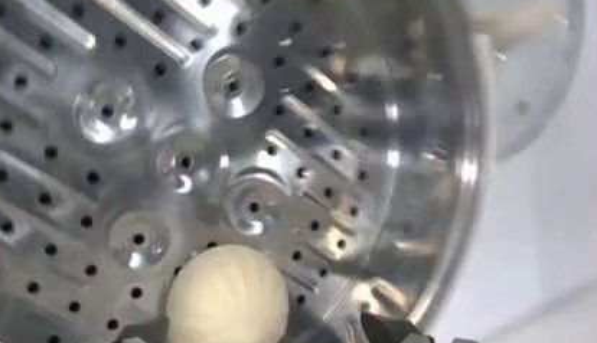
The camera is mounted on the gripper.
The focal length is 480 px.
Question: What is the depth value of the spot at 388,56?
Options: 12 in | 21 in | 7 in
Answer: 12 in

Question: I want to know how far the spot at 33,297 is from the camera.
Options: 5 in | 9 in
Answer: 9 in

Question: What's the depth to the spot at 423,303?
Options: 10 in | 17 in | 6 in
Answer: 10 in

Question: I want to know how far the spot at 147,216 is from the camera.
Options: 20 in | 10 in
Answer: 10 in

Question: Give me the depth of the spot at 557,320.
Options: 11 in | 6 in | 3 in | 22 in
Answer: 22 in

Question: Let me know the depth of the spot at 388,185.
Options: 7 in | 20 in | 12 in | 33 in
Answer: 12 in

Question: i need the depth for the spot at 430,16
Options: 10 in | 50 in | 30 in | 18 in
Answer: 10 in

